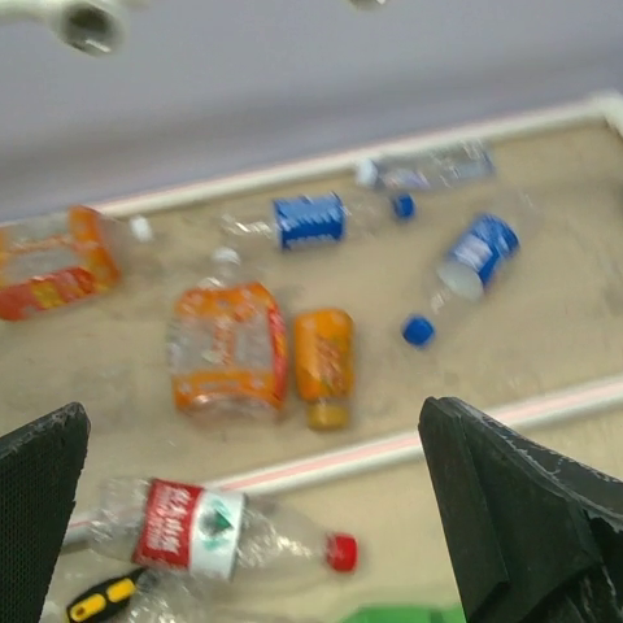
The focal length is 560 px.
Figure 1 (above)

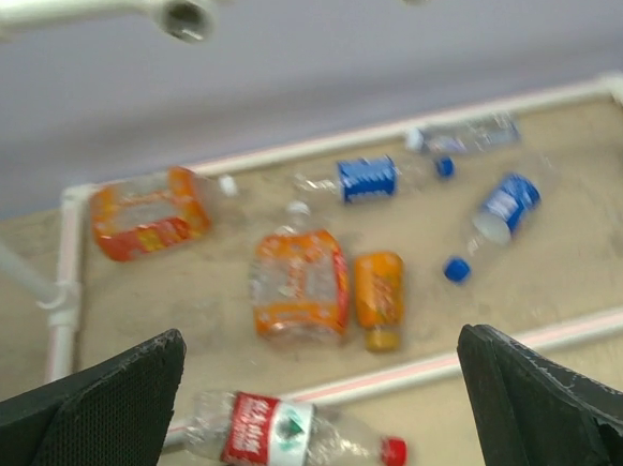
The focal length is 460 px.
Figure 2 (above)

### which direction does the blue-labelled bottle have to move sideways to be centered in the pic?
Left.

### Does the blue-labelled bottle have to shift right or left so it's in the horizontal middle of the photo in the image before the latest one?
Left.

